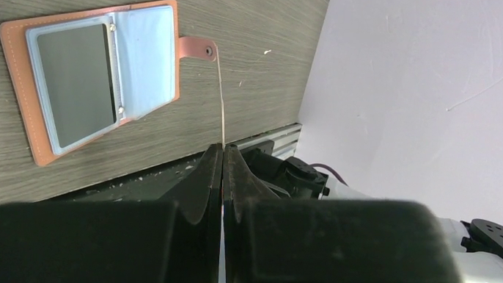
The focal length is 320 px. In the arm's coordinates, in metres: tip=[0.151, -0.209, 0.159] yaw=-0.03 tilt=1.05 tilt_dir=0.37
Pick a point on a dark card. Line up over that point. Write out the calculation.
Dark card: pixel (76, 83)
Spot straight below the gripper: (44, 84)
Gap right in the image ≈ 0.022 m
Gap up in the image ≈ -0.007 m
Image right, in the arm's axes = (cos(yaw), sin(yaw)) = (cos(-0.03), sin(-0.03)) = (1.000, -0.030)
Image up, in the arm's axes = (-sin(yaw), cos(yaw)) = (0.030, 1.000)
Move = gap right × image right + gap up × image up = 0.022 × (1.000, -0.030) + (-0.007) × (0.030, 1.000) = (0.022, -0.008) m
New position = tip + move = (0.151, -0.209) + (0.022, -0.008) = (0.173, -0.217) m
Distance to move = √(0.022² + (-0.008)²) = 0.023 m
Lined up before moving (within 0.02 m)? 0.023 ≥ 0.02, so no
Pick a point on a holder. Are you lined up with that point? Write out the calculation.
Holder: pixel (145, 56)
Spot straight below the gripper: (44, 84)
Gap right in the image ≈ 0.092 m
Gap up in the image ≈ -0.008 m, after correcting for the viewing angle (in raw pixels, the point is above the landing spot)
Image right, in the arm's axes = (cos(yaw), sin(yaw)) = (cos(-0.03), sin(-0.03)) = (1.000, -0.030)
Image up, in the arm's axes = (-sin(yaw), cos(yaw)) = (0.030, 1.000)
Move = gap right × image right + gap up × image up = 0.092 × (1.000, -0.030) + (-0.008) × (0.030, 1.000) = (0.092, -0.011) m
New position = tip + move = (0.151, -0.209) + (0.092, -0.011) = (0.243, -0.220) m
Distance to move = √(0.092² + (-0.011)²) = 0.093 m
Lined up (within 0.02 m)? 0.093 ≥ 0.02, so no
